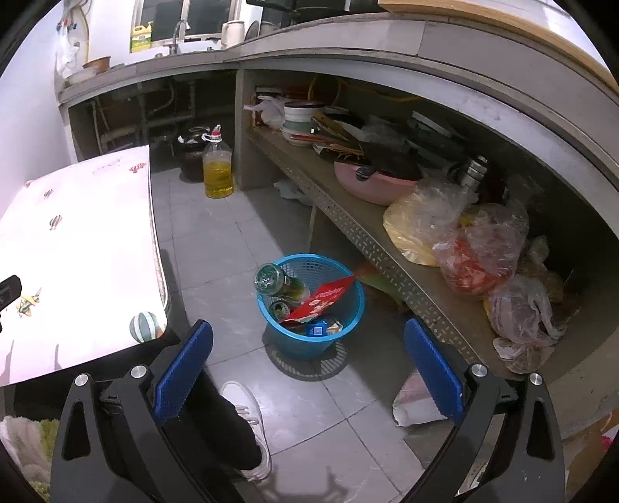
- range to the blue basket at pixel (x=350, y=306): 59 cm.
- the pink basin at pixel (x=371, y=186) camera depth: 53 cm.
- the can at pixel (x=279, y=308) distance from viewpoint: 60 cm.
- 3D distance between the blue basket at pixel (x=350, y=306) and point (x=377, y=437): 39 cm.
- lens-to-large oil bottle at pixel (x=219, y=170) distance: 108 cm.
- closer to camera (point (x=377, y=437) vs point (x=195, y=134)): Point (x=377, y=437).
